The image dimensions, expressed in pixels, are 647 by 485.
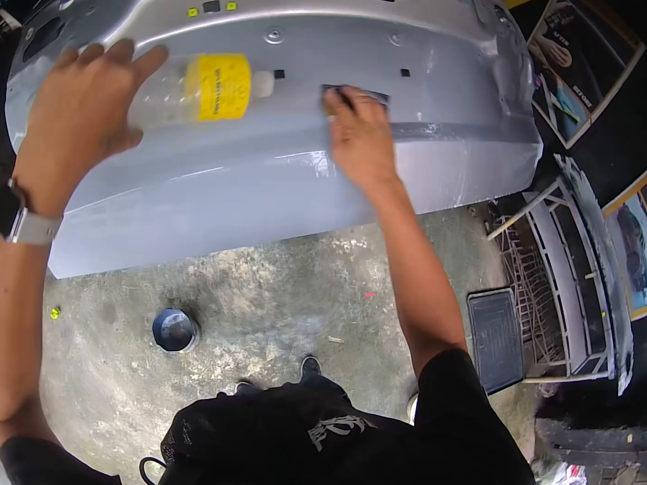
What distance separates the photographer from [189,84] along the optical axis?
8.31 inches

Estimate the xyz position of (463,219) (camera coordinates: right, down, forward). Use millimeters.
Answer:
(1088, -190, 2006)

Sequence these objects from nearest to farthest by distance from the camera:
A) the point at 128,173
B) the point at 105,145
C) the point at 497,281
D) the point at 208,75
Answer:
1. the point at 105,145
2. the point at 208,75
3. the point at 128,173
4. the point at 497,281

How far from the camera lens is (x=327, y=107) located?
14.97 inches

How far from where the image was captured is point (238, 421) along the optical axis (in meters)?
0.290

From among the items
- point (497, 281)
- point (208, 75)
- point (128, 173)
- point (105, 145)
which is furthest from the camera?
point (497, 281)

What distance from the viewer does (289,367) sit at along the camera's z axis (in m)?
1.419

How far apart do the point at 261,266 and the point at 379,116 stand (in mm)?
1372

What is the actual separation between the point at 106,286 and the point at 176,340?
2.346ft

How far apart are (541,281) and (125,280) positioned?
3109 mm

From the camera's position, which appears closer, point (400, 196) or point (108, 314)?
point (400, 196)

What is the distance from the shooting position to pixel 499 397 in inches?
59.01

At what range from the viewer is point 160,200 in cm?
36.3

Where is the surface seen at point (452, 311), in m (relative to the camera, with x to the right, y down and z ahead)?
(0.177, 0.089, 0.350)

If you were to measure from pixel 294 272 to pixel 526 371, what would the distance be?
1.927 meters

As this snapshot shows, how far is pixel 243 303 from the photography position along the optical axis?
150.1 centimetres

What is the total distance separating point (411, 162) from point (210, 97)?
343 millimetres

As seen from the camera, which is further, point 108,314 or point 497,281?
point 497,281

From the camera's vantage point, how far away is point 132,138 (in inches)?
7.97

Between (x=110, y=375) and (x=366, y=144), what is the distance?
1780 mm

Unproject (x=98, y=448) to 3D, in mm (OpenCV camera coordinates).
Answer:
(-1335, 1240, 946)

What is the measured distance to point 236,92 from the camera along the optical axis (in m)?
0.240
